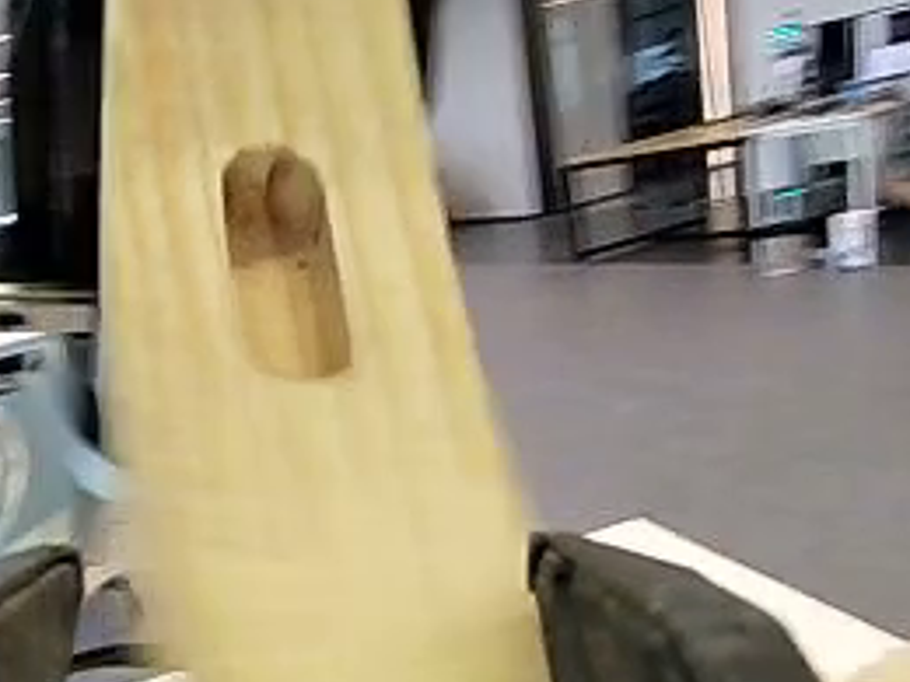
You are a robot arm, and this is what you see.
If each object's y is its pixel distance from the top edge of the image, which is farther from zero, the oval mortise or the thick wooden beam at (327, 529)?
A. the thick wooden beam
B. the oval mortise
A. the thick wooden beam

When a scanner sweeps this picture from top to bottom, does it reach the oval mortise later than the thick wooden beam?
A. yes
B. no
B. no

